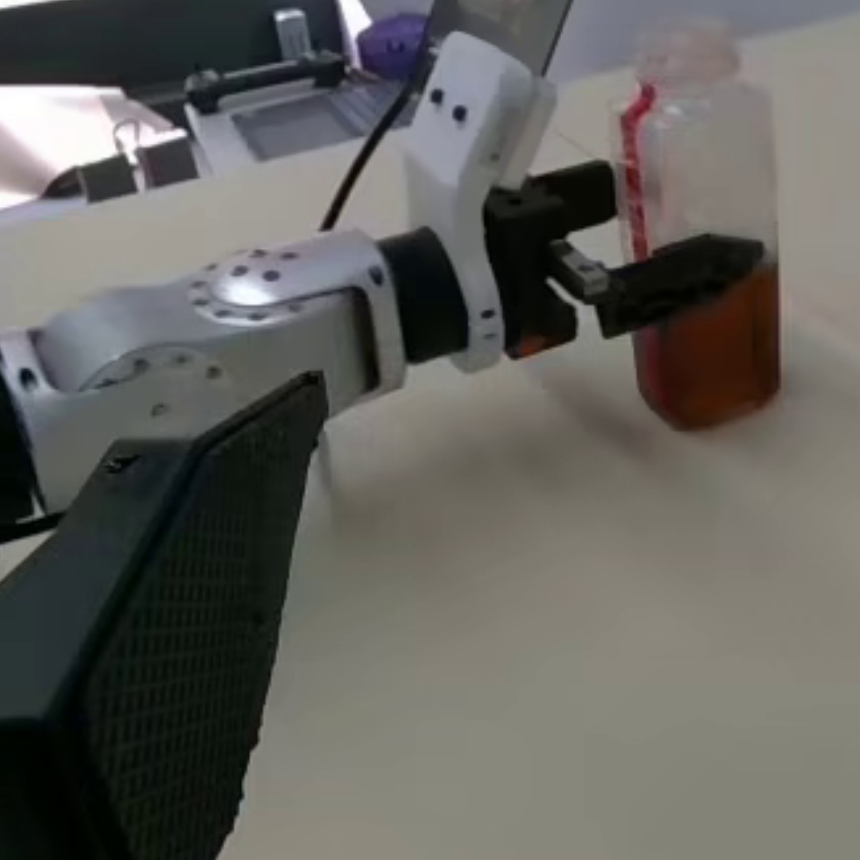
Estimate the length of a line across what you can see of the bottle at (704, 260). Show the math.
True span ≈ 15.3 cm
Edges: (680, 25), (722, 423)
Span in the image = √((722 − 680)² + (423 − 25)²) = 400 px
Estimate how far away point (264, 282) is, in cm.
32.1
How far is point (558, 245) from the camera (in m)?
0.368
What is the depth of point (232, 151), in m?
0.927
